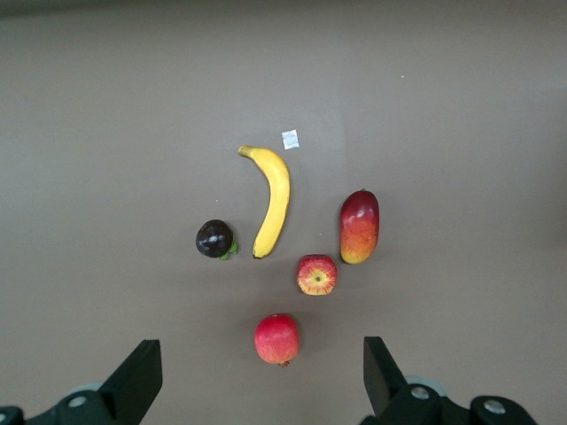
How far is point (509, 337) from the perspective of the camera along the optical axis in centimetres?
60.8

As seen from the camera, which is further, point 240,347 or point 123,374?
point 240,347

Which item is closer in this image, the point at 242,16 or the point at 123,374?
the point at 123,374

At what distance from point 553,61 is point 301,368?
2.224 ft

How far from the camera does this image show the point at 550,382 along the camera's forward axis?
0.614 meters

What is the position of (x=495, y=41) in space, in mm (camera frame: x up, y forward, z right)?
(291, 565, 348)

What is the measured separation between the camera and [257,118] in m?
0.580

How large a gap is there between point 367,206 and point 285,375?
0.339 m

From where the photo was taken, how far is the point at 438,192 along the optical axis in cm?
58.8

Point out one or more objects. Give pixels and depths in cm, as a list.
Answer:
- apple (317, 274): 54.3 cm
- small white tag (290, 139): 58.4 cm

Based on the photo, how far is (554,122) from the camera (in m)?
0.576

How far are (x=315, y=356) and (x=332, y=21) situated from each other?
577 mm

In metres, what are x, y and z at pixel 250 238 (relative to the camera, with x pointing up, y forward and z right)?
(-0.039, 0.599, -0.063)

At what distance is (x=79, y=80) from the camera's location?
22.72 inches

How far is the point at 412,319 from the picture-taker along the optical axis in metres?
0.607

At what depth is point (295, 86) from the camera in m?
0.575

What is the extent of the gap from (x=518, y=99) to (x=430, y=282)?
13.51 inches

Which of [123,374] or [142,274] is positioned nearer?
[123,374]
